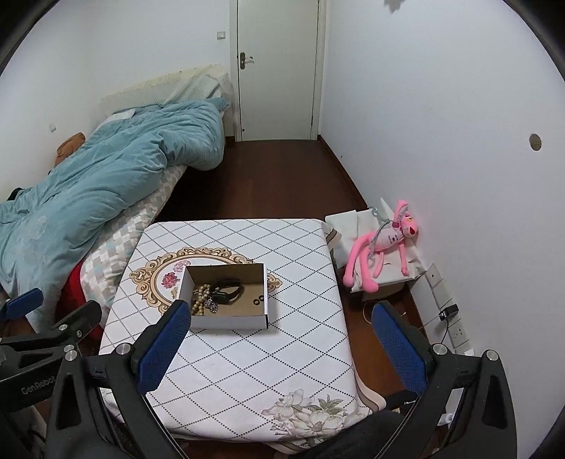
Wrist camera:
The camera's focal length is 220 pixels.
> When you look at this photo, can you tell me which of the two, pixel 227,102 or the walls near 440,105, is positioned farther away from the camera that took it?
pixel 227,102
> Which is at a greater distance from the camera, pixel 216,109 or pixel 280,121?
pixel 280,121
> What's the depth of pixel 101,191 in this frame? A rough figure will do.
505 millimeters
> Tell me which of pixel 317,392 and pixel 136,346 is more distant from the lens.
pixel 317,392
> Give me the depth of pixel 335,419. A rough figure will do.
287 millimeters
